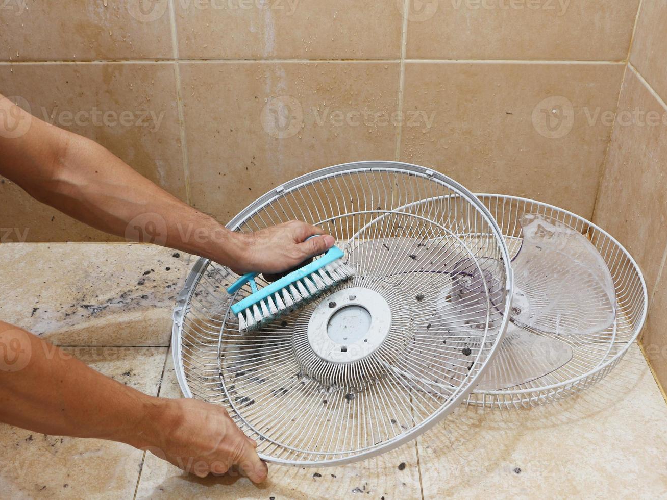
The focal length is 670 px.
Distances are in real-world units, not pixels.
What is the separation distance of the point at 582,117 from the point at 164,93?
71 centimetres

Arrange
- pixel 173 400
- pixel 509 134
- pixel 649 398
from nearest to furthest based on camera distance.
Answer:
pixel 173 400
pixel 649 398
pixel 509 134

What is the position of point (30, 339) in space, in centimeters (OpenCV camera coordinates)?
(-31, 9, 67)

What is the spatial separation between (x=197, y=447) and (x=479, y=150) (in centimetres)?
70

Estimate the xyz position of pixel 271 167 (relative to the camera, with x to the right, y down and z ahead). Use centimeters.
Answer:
(-11, -15, 121)

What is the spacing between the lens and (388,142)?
1179 millimetres

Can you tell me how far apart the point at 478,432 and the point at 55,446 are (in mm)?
583

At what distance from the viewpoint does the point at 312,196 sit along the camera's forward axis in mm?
1241

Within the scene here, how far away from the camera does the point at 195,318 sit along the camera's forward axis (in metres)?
1.05

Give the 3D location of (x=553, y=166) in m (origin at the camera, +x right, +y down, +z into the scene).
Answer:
(0.39, -0.15, 1.19)

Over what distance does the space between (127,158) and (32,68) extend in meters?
0.21

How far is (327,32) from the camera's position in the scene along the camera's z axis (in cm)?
108

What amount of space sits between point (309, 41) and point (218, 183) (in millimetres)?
312

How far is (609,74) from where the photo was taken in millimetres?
1101

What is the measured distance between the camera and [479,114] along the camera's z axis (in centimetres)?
115

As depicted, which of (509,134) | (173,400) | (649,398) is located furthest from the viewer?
(509,134)

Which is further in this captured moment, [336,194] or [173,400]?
[336,194]

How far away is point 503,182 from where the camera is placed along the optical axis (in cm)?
122

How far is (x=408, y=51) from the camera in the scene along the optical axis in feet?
3.57

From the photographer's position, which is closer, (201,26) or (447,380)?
(447,380)

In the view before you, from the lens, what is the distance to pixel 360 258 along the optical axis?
3.44ft

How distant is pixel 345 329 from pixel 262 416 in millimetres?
168

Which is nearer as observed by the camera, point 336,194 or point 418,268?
point 418,268
